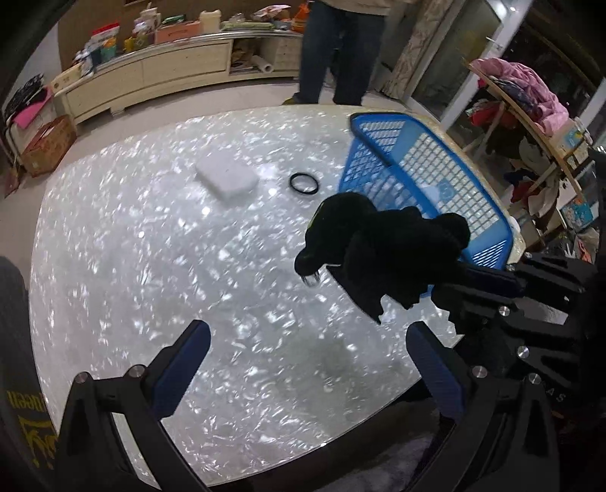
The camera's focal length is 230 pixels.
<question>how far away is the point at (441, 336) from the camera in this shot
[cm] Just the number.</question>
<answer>29.8</answer>
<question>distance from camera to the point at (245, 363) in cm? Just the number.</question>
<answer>22.9</answer>
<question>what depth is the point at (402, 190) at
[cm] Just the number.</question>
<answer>23.6</answer>
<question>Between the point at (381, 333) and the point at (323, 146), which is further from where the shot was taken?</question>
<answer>point at (323, 146)</answer>
